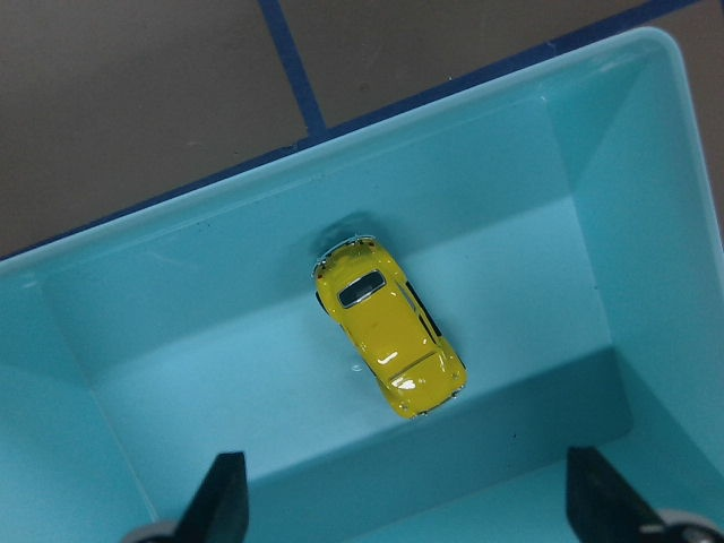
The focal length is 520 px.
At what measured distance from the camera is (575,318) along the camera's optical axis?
1.033 ft

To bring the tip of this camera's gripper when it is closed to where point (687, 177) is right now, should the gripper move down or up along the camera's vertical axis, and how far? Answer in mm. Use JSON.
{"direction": "up", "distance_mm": 97}

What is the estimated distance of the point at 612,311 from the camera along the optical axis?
0.307 metres

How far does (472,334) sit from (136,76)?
23.6cm

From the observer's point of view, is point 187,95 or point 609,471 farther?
point 187,95

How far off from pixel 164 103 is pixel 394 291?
0.159 metres

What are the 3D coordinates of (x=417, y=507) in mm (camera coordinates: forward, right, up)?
(333, 31, -153)

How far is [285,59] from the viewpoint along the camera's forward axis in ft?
0.920

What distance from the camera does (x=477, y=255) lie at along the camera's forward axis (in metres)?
0.303

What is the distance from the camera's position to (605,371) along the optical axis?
1.059 feet

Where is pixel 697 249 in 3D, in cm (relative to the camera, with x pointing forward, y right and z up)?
(21.9, 13.8, 0.8)

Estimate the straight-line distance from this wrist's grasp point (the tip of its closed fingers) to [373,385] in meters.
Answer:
0.156

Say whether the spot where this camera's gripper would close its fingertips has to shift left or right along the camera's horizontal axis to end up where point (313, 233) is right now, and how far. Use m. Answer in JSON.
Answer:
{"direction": "left", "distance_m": 0.042}

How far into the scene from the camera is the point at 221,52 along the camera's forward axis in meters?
0.278

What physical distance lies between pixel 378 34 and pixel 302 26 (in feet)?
0.133

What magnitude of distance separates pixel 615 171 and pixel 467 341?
0.408 ft

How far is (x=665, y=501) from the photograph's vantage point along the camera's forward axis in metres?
0.293

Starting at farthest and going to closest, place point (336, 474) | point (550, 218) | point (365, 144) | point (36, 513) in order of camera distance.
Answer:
point (336, 474), point (550, 218), point (36, 513), point (365, 144)

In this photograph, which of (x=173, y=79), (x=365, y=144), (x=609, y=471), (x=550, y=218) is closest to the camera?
(x=609, y=471)

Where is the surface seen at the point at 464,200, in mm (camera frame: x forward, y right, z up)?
(296, 54, 38)

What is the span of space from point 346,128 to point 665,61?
0.154m

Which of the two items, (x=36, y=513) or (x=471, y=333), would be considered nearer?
(x=36, y=513)

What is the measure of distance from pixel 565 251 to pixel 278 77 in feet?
0.622

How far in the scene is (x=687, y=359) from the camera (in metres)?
0.256

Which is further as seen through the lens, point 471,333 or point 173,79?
point 471,333

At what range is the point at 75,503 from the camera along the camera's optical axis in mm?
266

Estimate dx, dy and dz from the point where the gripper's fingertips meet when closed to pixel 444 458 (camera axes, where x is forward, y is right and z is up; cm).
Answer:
(16.8, 3.6, -5.9)
